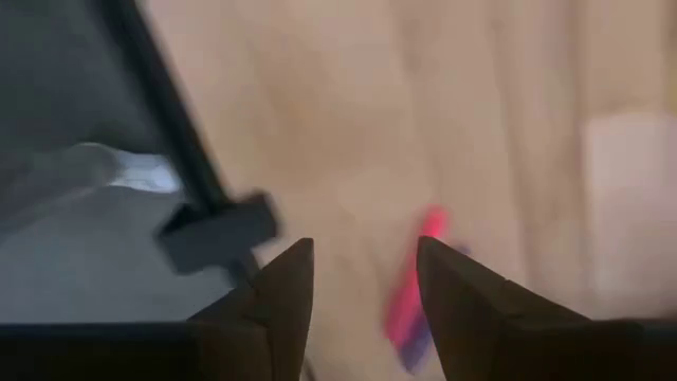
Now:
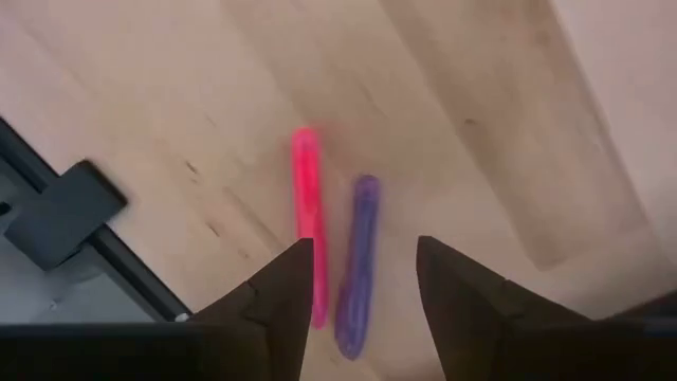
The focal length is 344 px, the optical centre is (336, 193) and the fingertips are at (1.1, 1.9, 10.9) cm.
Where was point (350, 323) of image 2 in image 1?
[420, 347]
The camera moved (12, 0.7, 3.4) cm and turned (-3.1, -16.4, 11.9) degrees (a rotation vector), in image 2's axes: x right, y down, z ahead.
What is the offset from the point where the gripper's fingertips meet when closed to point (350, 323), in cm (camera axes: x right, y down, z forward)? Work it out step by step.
In image 1: (420, 347)
Lens distortion: small
With the camera's turn undone = (420, 347) rotated by (3.1, 16.4, -11.9) degrees = (565, 311)
Disparity in x = 565 - 350 = 215 px
Pixels from centre = 565 - 336 = 229 px
Depth = (focal length * move right - pixels from centre * move ahead) / disparity = (344 * 12 - 229 * 3.4) / 215 = (4128 - 778.6) / 215 = 3349.4 / 215 = 15.6 cm
Right of the camera = (x - centre x) * depth / focal length = (350 - 336) * 15.6 / 344 = 0.6 cm
Down from the camera = (y - centre y) * depth / focal length = (323 - 193) * 15.6 / 344 = 5.9 cm
From the fingertips = (right, down, depth) - fingertips = (0.6, 5.9, 15.6) - (1.1, 1.9, 10.9) = (-0.5, 4.0, 4.7) cm
Between the fingers? no
